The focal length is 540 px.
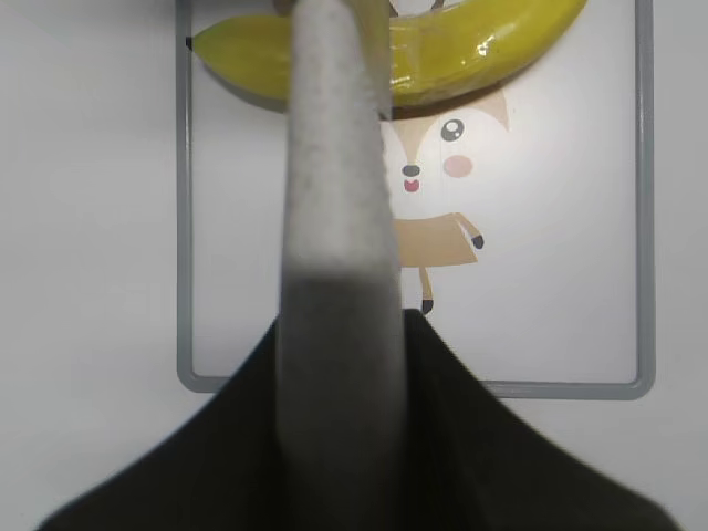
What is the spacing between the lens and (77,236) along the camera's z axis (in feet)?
0.906

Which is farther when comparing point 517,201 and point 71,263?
point 71,263

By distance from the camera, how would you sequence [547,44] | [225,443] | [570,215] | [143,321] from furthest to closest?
[143,321], [570,215], [547,44], [225,443]

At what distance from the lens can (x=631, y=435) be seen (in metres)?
0.255

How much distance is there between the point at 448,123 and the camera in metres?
0.252

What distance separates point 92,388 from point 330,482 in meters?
0.237

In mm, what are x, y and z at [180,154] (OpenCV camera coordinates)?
(-86, -45, 267)

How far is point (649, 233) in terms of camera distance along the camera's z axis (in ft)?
0.810

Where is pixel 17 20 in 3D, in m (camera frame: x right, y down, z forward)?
(-0.171, -0.114, 0.275)

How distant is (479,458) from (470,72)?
18.8 centimetres

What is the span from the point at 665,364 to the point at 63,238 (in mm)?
297

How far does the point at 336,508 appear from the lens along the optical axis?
0.084 meters

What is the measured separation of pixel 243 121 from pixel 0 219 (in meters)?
0.137

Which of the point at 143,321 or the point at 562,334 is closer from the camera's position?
the point at 562,334

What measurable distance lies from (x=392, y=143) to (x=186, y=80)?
0.105m

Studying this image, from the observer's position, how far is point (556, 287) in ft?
0.824

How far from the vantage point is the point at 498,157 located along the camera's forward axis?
0.251 metres

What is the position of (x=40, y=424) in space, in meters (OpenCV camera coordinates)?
(-0.163, 0.092, 0.282)

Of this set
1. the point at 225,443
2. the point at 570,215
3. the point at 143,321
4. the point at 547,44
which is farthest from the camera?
the point at 143,321

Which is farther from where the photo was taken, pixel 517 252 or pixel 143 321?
pixel 143 321

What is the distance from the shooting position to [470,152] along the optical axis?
25.2 centimetres

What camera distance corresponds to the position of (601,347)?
0.250m
